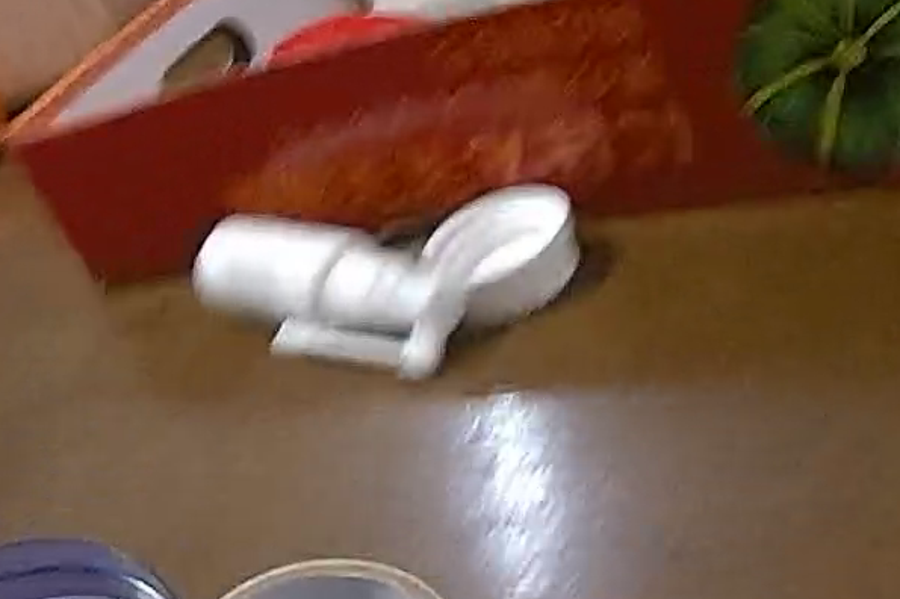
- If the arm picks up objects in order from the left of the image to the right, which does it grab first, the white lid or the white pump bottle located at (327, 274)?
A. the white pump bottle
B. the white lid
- A.
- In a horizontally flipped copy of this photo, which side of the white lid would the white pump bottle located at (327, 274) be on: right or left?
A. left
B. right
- B.
